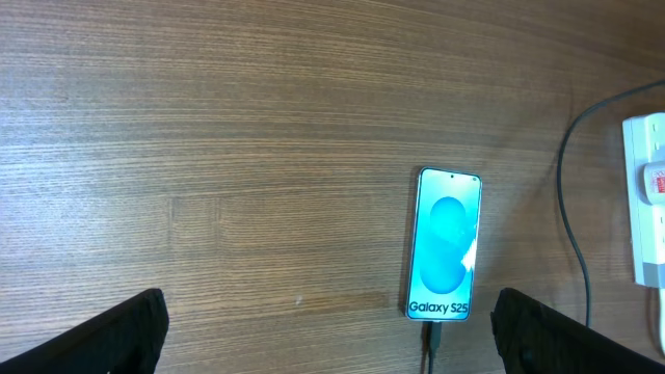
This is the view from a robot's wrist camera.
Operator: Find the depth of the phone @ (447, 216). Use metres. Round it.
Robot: 0.33 metres.
